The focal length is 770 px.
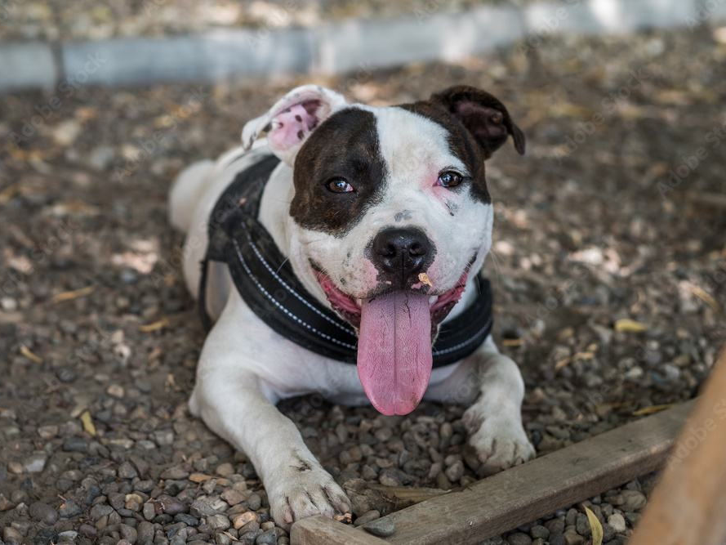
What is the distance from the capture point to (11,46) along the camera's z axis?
21.8 ft

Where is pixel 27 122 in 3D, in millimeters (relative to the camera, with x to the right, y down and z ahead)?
(-2724, -1220, 6264)

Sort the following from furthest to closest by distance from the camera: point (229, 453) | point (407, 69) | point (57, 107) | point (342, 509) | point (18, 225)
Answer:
point (407, 69), point (57, 107), point (18, 225), point (229, 453), point (342, 509)

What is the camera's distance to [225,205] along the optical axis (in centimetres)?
375

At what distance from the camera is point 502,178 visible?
226 inches

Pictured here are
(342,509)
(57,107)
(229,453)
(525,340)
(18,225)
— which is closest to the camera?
(342,509)

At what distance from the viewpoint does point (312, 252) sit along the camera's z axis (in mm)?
2914

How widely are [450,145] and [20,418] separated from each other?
213cm

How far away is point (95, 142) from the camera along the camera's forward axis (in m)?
6.16

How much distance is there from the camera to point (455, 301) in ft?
9.63

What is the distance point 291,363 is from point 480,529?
1.12 m

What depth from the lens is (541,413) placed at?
3.42 m

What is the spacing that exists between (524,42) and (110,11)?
4373mm

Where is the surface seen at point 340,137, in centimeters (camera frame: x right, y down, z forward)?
(-9, -53, 302)

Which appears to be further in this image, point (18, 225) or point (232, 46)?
point (232, 46)

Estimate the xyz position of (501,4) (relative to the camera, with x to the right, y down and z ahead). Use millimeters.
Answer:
(1584, -3073, 8755)

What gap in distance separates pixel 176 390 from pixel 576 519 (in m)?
1.87

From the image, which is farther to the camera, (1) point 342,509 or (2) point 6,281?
(2) point 6,281

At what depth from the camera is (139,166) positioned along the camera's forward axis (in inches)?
235

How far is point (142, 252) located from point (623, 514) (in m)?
3.28

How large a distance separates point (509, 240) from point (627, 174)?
5.21ft

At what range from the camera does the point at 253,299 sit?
10.5 feet

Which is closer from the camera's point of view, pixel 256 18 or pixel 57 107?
pixel 57 107
